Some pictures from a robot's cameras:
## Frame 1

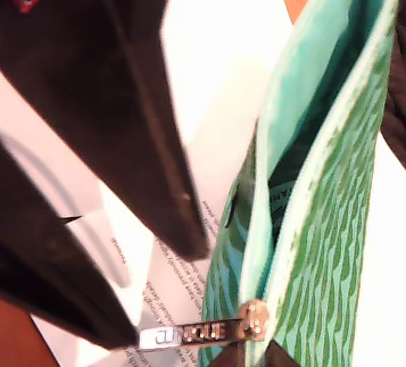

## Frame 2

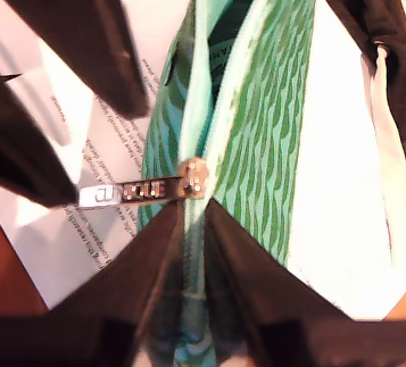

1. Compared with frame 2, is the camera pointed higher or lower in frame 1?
higher
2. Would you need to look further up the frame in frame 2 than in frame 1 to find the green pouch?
yes
